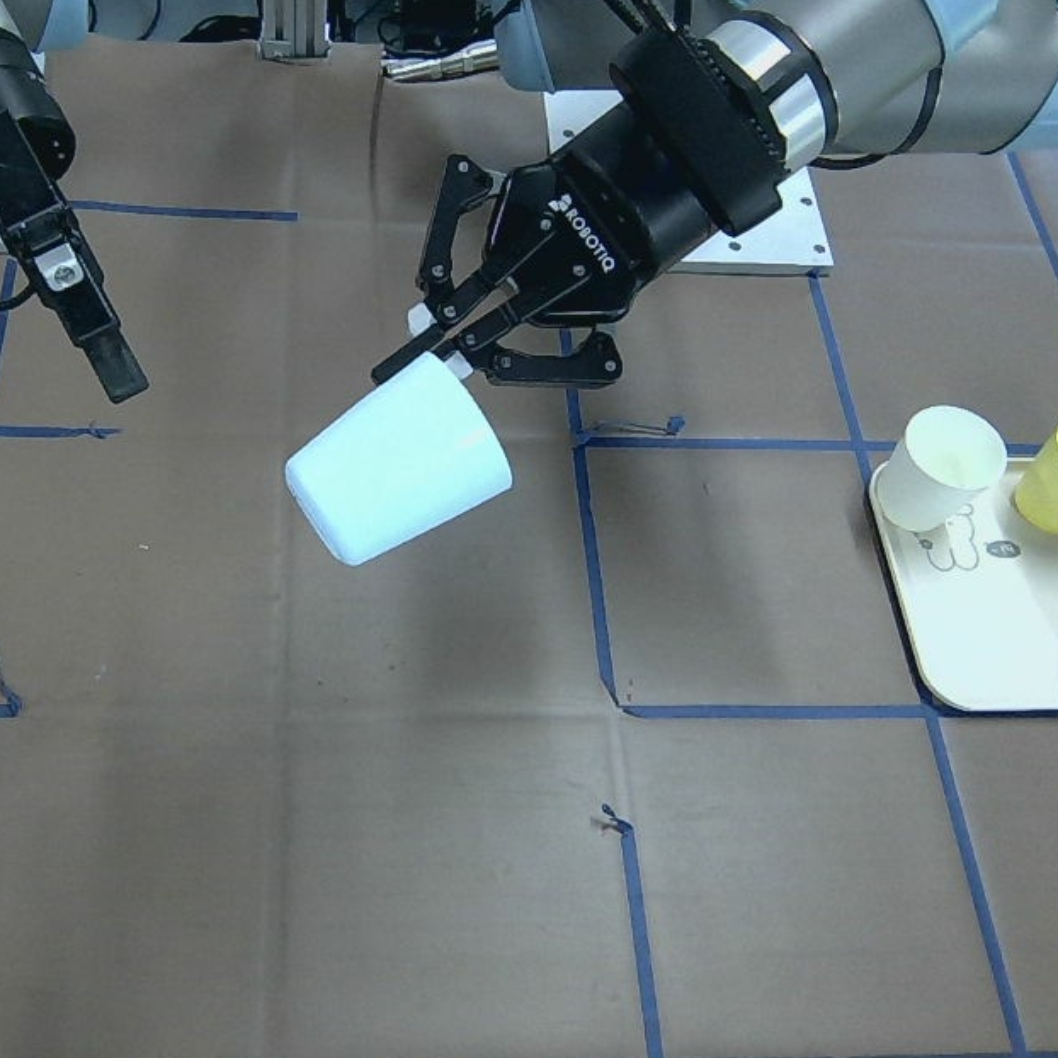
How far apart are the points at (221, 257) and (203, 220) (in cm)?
5.1
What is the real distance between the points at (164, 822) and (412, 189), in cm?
62.6
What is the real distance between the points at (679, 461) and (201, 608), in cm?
40.8
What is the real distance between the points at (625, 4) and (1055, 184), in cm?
53.8
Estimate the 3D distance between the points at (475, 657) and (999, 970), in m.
0.405
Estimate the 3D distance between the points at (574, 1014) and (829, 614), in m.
0.364
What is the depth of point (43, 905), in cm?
77.7
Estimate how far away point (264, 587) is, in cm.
90.2
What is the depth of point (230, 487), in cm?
94.4
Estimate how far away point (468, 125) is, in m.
1.139
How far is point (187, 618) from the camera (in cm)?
88.4
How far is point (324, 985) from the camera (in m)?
0.762
